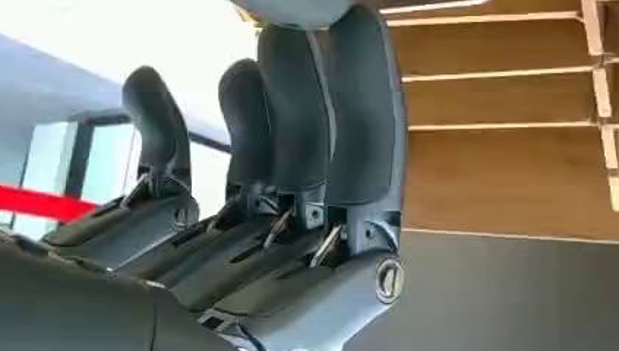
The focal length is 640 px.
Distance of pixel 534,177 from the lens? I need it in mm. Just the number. 243
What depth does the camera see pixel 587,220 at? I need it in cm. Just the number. 22.9
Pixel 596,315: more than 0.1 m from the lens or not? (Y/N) Y
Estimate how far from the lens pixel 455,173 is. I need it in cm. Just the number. 25.9
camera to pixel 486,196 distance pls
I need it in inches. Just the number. 9.8
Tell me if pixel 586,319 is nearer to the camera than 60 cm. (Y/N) Y
